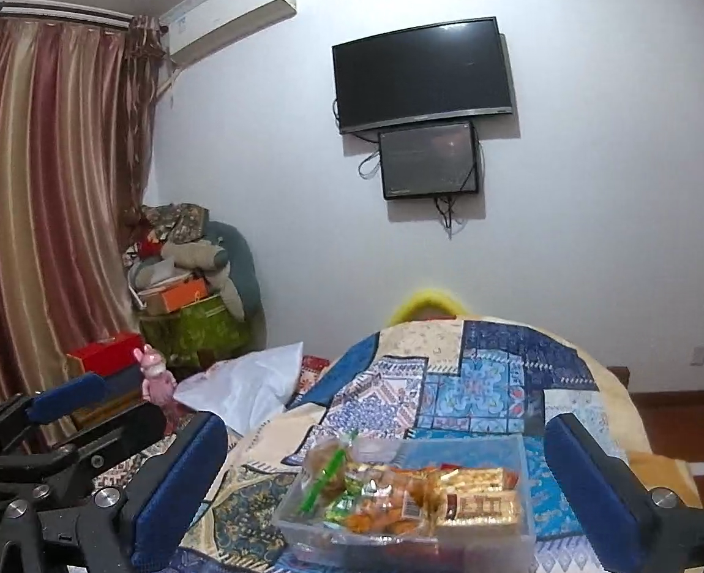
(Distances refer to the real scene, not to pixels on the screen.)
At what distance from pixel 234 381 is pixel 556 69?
165.2cm

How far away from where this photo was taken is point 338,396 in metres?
0.71

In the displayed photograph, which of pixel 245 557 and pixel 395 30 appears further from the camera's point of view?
pixel 395 30

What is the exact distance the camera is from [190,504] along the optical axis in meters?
0.08

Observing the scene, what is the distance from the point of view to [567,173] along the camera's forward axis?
4.114 feet

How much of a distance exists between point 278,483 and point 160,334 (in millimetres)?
1461

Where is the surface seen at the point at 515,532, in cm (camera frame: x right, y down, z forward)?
(13.4, 20.6, 24.7)

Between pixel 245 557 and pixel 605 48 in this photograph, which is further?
pixel 605 48

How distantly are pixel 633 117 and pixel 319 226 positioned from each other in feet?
4.81

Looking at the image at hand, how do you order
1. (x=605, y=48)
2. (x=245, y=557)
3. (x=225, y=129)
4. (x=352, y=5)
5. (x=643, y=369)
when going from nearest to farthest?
(x=245, y=557) < (x=605, y=48) < (x=643, y=369) < (x=352, y=5) < (x=225, y=129)

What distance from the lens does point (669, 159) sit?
1.04 m

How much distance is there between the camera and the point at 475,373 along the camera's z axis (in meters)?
0.67

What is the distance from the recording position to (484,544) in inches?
10.07

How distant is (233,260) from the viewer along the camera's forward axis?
6.038ft

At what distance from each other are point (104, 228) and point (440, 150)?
5.546 ft

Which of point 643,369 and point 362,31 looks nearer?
point 643,369

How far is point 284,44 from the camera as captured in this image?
161.0 cm

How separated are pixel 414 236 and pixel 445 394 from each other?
101.4 cm

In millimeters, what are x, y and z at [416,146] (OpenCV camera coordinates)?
(245, -555, 1407)

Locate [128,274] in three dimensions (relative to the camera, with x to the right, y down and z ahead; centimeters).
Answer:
(-123.2, -8.3, 182.2)

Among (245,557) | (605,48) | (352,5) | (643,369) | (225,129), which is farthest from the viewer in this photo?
(225,129)

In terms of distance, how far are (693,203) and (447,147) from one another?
1061mm

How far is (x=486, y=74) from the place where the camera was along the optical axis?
1.23m
